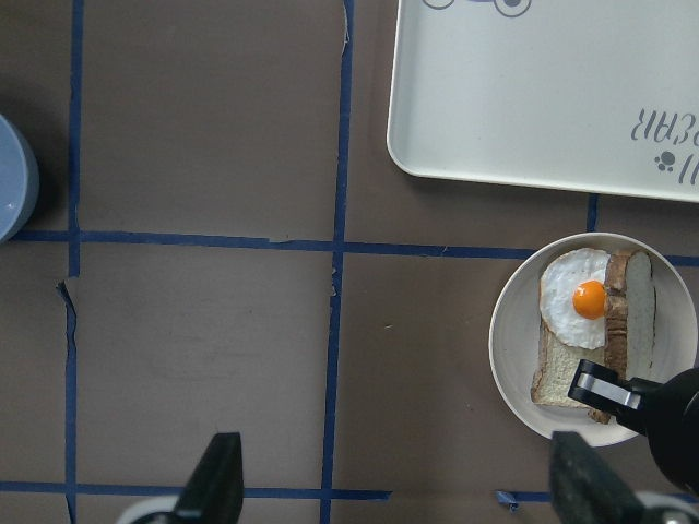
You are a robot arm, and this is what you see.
Query: How far apart are the fingertips and the tray located at (542, 93)?
Result: around 16.3 in
Query: In gripper-forward terms, how far away is the plate located at (516, 321) from the tips?
Result: around 12.6 in
Query: Give the along-axis distance from the fingertip plane to the fried egg located at (571, 292).
Result: around 11.7 in
Query: For the next grasp on the plate located at (516, 321), shift left or shift right?
Result: right
